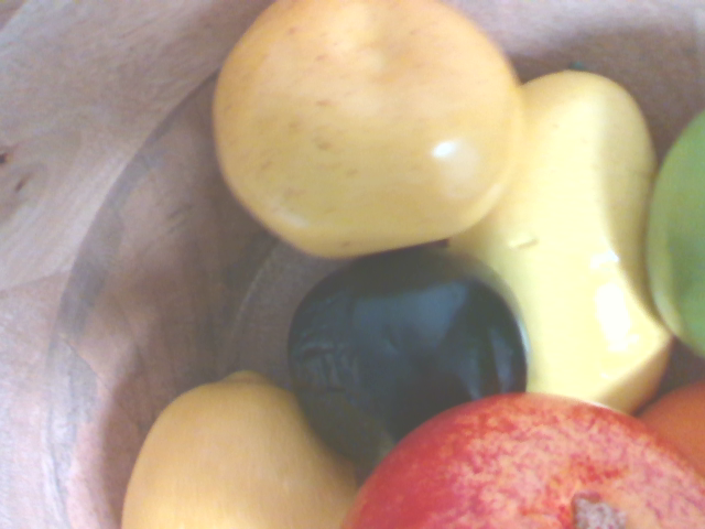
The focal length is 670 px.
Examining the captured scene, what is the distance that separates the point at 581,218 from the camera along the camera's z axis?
0.177 metres

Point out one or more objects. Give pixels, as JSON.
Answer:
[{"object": "apple", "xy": [530, 463]}]

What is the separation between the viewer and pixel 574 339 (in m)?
0.177

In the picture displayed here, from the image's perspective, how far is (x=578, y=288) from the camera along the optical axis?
0.177 meters

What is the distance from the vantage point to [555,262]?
0.177m

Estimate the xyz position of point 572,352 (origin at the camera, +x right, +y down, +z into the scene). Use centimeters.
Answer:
(5.8, 2.5, 17.7)

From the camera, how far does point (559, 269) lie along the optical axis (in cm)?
17.7

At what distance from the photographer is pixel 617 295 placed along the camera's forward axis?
17.7 centimetres

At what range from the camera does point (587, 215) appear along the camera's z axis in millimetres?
177

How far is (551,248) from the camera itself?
17.7cm

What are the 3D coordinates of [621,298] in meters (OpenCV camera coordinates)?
(0.070, 0.011, 0.177)
